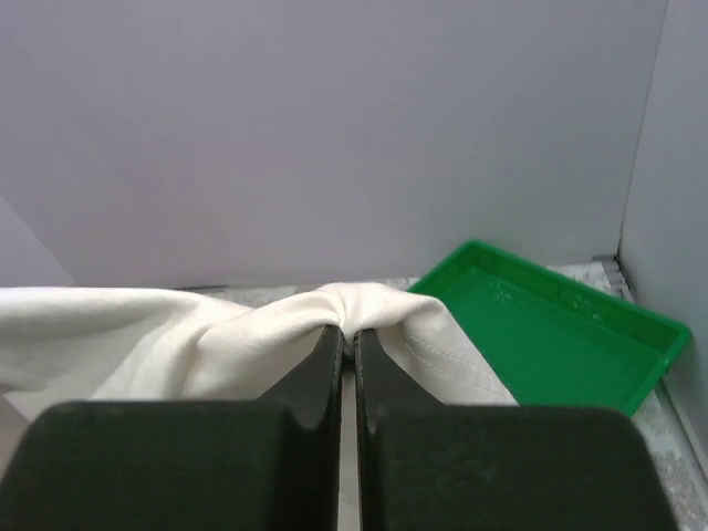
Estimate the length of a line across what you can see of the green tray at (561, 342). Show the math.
Physical size ≈ 37.1 cm
Edges: (413, 286), (654, 385)
Size in pixels = √((654 − 413)² + (385 − 286)²) = 261 px
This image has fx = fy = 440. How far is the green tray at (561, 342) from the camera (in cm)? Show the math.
Depth = focal length × physical size / size in pixels = 440 × 37.1 / 261 = 62.5 cm
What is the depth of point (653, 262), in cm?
64.9
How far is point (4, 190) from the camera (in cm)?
90.3
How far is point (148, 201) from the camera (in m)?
0.879
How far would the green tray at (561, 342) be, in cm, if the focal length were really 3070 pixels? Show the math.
Depth = focal length × physical size / size in pixels = 3070 × 37.1 / 261 = 436.4 cm
